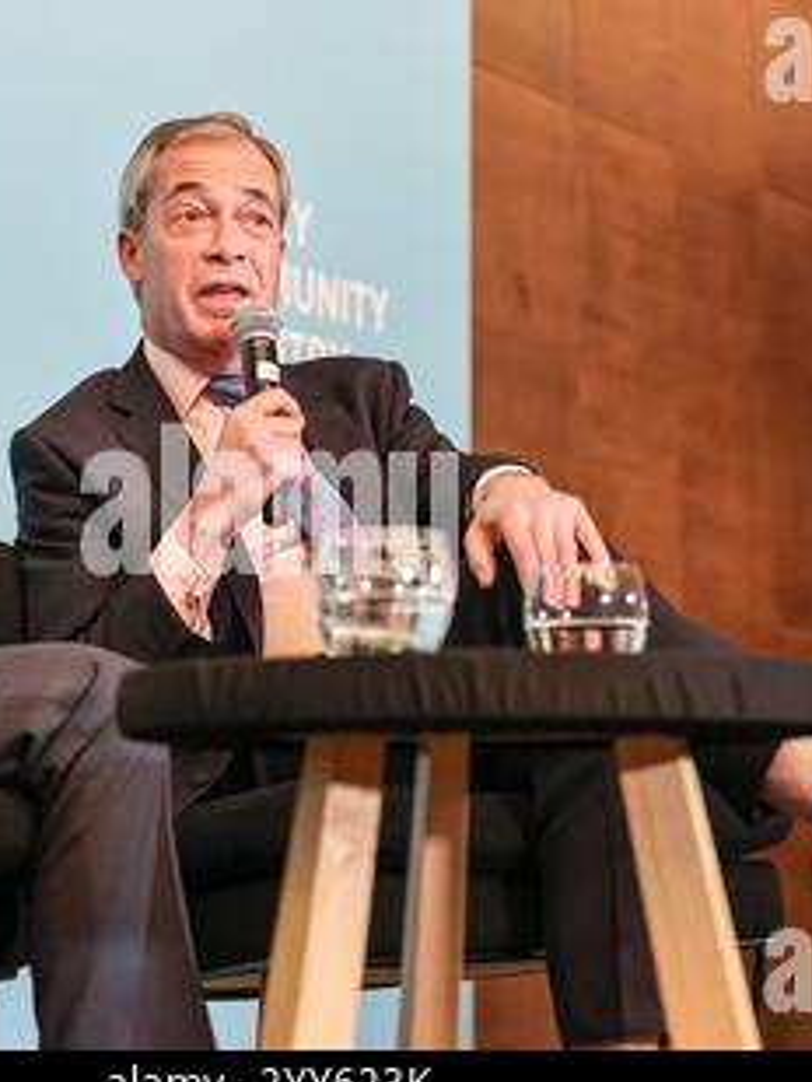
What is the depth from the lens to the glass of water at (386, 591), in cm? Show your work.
Edges: (317, 584), (458, 584)
True span across the line of sight ≈ 12.0 cm
Apparent span = 458 - 317 = 141 px
Focal length ≈ 2490 px
Distance = focal length * true span / apparent span = 2490 * 12.0 / 141 = 211.9 cm
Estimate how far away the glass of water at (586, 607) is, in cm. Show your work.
Edges: (523, 607), (649, 607)
True span across the line of sight ≈ 11.0 cm
Apparent span = 649 - 523 = 126 px
Distance = focal length * true span / apparent span = 2490 * 11.0 / 126 = 217.4 cm
